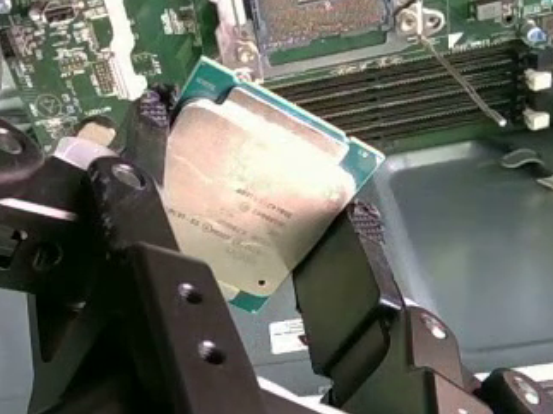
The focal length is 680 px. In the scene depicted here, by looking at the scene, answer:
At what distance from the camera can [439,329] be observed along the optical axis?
0.412 ft

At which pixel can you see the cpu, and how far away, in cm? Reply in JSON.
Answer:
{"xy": [257, 195], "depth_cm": 14.8}

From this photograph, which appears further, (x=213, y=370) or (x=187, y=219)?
(x=187, y=219)

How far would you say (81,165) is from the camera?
0.12 metres

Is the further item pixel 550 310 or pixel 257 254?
pixel 550 310

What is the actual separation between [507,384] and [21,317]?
0.23m

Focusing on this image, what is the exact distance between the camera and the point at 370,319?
0.13 m

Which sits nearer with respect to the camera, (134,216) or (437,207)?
(134,216)

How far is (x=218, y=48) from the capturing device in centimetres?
30.4

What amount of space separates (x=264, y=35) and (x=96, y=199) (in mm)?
209

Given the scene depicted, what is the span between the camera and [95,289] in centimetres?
9.5

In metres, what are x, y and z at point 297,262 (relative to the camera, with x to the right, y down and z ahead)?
(0.004, 0.013, 0.158)

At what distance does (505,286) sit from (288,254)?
5.43 inches

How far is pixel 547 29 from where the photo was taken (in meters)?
0.31

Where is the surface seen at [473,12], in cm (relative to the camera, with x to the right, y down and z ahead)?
(8.4, -8.3, 30.3)

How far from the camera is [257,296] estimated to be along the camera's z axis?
0.16 meters

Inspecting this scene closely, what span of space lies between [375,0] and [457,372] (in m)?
0.21

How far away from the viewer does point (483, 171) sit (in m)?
0.33

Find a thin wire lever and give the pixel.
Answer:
(456,74)
